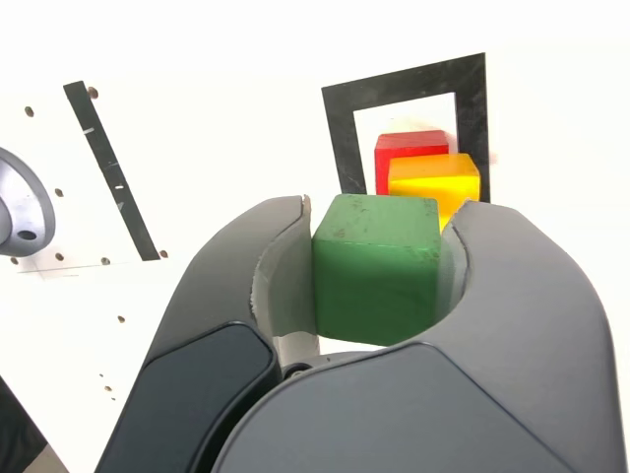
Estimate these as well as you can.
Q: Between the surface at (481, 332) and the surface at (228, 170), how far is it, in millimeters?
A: 247 mm
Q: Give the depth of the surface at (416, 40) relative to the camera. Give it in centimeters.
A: 22.0 cm
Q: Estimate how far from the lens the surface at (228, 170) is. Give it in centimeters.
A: 28.3 cm
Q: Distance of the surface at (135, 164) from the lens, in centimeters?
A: 29.8 cm
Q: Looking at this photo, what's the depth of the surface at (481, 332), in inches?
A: 2.5 in
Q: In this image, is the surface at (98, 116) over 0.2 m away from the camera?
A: Yes
